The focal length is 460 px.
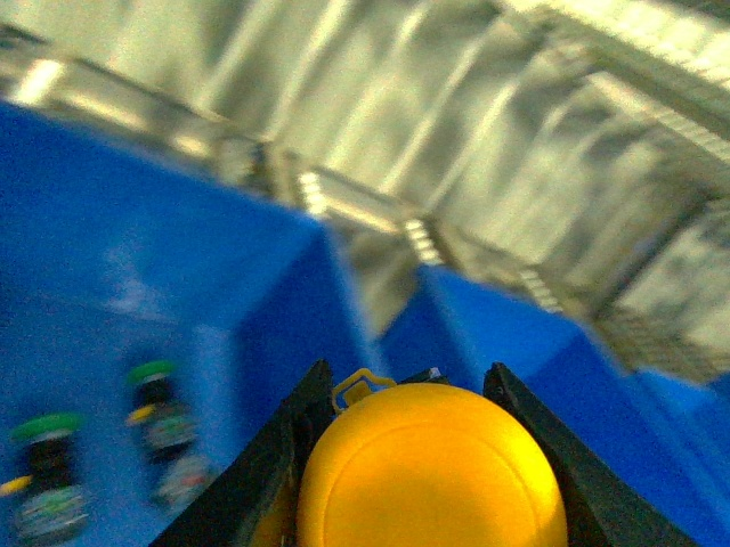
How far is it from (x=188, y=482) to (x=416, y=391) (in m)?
0.352

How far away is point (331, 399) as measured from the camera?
8.5cm

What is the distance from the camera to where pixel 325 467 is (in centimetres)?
6.5

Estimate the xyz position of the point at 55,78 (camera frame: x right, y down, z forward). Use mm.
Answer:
(-472, -309, 687)

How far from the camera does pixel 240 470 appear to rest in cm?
6.9

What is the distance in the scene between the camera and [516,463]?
6.3cm

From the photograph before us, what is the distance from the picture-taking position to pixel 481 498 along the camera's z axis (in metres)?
0.061

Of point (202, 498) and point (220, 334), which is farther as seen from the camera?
point (220, 334)

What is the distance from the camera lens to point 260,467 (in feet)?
0.221

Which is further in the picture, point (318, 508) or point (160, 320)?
point (160, 320)

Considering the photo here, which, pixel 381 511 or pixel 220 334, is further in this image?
pixel 220 334

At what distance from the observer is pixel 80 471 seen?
12.82 inches

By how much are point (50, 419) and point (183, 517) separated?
1.157ft

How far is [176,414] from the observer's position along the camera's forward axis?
1.302 feet

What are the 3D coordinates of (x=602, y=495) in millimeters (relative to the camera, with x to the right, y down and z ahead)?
(33, 30, 63)

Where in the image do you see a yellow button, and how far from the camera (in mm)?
(428, 479), 62 mm

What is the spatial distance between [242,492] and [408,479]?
0.023 metres

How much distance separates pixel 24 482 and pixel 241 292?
0.786ft
